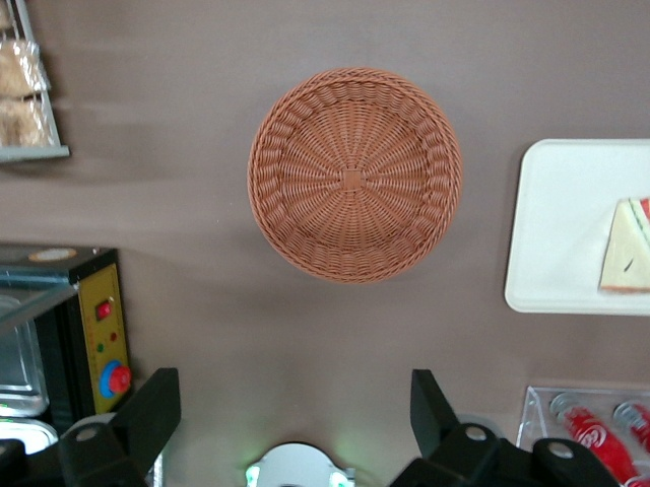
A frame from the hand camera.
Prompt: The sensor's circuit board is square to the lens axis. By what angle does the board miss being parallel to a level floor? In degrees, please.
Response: 15 degrees

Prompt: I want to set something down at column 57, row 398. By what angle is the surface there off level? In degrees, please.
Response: 10 degrees

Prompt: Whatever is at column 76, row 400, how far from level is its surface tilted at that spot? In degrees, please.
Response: 28 degrees

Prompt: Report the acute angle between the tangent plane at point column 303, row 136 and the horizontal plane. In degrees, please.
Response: 1 degree

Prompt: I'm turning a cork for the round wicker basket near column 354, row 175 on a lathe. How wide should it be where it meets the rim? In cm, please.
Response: 27.5cm

